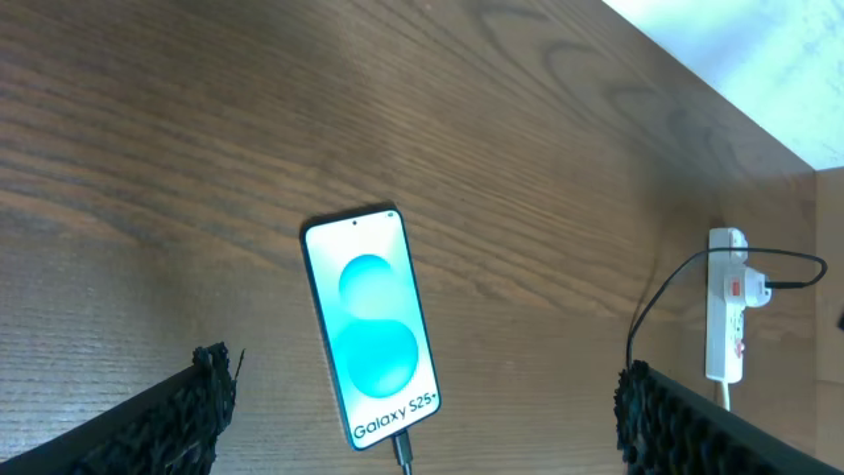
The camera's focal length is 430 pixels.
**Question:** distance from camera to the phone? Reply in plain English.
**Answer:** The phone is at a depth of 29.3 cm.

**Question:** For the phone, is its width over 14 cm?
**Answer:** nope

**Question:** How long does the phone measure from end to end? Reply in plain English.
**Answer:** The estimate for the length of the phone is 15.9 cm.

